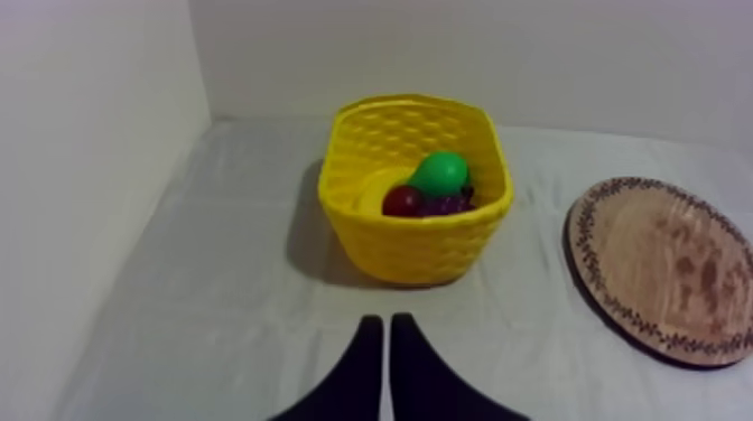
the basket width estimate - 19 cm.
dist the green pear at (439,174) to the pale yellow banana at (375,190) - 9 cm.
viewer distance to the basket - 39 cm.
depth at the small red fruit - 48 cm.
